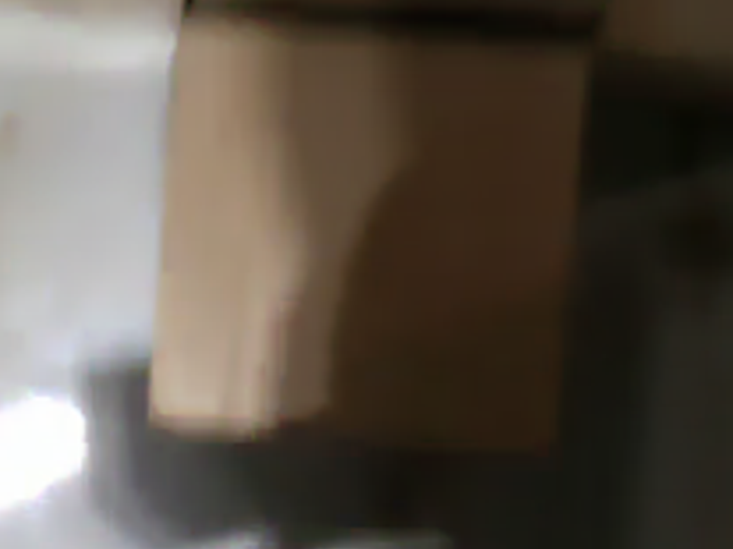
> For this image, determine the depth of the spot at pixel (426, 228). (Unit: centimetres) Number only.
23.1
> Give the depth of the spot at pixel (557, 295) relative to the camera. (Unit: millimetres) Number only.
233
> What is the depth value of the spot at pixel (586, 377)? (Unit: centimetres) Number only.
29.3
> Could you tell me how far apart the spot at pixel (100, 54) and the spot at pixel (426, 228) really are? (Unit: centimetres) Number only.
8.2
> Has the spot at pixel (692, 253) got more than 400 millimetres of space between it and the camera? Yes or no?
No.
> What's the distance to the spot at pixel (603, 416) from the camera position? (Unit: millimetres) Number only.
293
